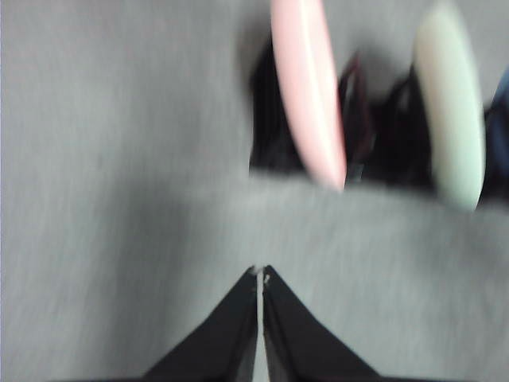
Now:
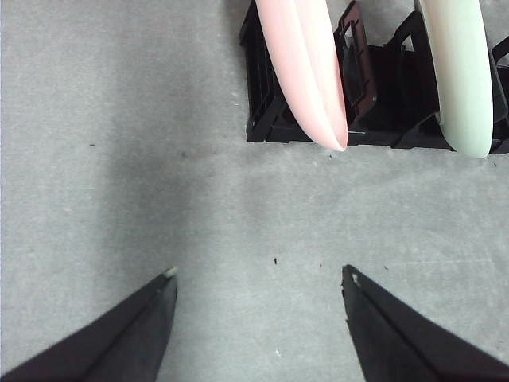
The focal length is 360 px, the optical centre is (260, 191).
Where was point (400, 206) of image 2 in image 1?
[391, 247]
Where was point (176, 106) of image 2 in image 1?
[184, 132]
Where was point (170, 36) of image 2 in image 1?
[184, 68]
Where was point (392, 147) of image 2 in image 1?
[385, 189]
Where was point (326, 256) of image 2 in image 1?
[318, 290]
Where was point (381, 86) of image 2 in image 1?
[377, 131]
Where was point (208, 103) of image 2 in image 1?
[215, 133]
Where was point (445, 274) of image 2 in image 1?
[433, 317]
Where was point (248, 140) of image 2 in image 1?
[250, 170]
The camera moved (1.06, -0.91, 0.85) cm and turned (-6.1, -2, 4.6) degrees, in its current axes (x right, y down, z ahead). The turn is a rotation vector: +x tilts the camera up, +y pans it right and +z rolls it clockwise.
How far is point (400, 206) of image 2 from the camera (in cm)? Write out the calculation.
Same point in image 1: (391, 247)
Lens distortion: small
Without the rotation = (391, 247) rotated by (6.1, 2, -4.6) degrees = (407, 198)
Disparity in y = 198 - 206 = -8 px, too small to triangulate
Estimated depth ≈ 36.6 cm
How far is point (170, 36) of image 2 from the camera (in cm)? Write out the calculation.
Same point in image 1: (184, 68)
Lens distortion: small
Without the rotation = (184, 68) rotated by (6.1, 2, -4.6) degrees = (183, 31)
Disparity in x = 183 - 170 = 13 px
Pixels from centre = 183 - 260 = -77 px
Depth = (focal length * move right - pixels from centre * move ahead) / disparity = (360 * 1.06 - (-77) * 0.85) / 13 = (381.6 - (-65.45)) / 13 = 447.05 / 13 = 34.4 cm
